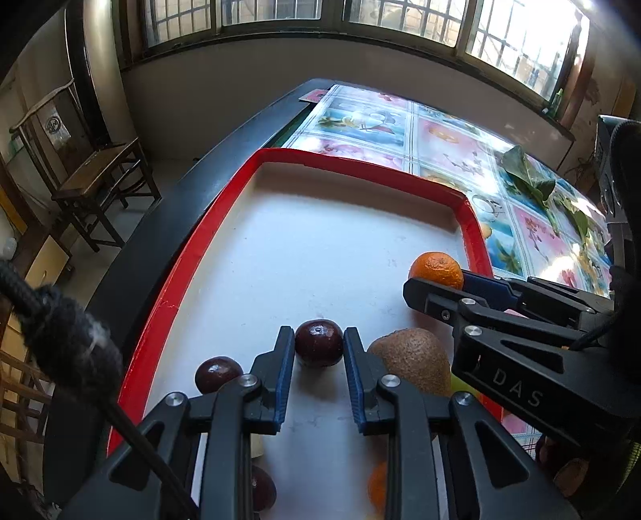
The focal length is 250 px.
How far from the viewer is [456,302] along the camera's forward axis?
103 mm

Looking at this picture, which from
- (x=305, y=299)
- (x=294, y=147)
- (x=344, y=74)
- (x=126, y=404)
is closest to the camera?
(x=126, y=404)

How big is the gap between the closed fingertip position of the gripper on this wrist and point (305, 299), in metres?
0.03

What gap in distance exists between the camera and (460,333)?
74mm

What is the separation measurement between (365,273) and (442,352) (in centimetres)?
8.0

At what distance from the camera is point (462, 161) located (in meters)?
0.28

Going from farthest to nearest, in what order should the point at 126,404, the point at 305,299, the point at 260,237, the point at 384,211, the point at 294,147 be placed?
the point at 294,147 → the point at 384,211 → the point at 260,237 → the point at 305,299 → the point at 126,404

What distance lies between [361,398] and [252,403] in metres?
0.04

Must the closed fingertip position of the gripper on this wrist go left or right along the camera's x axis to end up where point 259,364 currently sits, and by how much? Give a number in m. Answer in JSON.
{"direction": "left", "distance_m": 0.022}

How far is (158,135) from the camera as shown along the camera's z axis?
1214 millimetres

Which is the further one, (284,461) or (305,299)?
(305,299)

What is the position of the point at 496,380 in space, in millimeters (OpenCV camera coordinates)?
(55, 34, 56)

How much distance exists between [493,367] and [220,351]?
0.434ft

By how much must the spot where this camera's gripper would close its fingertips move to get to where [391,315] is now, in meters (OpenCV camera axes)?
(0.047, -0.006, 0.019)

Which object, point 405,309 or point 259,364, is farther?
point 405,309

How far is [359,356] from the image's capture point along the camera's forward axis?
92 millimetres

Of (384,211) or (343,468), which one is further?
(384,211)

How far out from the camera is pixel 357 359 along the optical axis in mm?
90

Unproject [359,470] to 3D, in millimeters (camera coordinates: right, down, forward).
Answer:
(22, 106, 98)

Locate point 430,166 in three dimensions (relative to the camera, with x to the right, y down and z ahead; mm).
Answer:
(135, -125, 257)

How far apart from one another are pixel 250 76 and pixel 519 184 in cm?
120.8

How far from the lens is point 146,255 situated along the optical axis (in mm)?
161

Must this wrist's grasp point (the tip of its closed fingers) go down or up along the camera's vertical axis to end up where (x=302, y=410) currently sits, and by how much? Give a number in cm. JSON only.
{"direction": "down", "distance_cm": 3.9}

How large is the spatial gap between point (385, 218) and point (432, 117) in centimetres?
28.8

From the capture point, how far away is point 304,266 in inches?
6.49

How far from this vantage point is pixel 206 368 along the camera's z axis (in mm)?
103

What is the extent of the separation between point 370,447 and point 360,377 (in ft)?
0.21
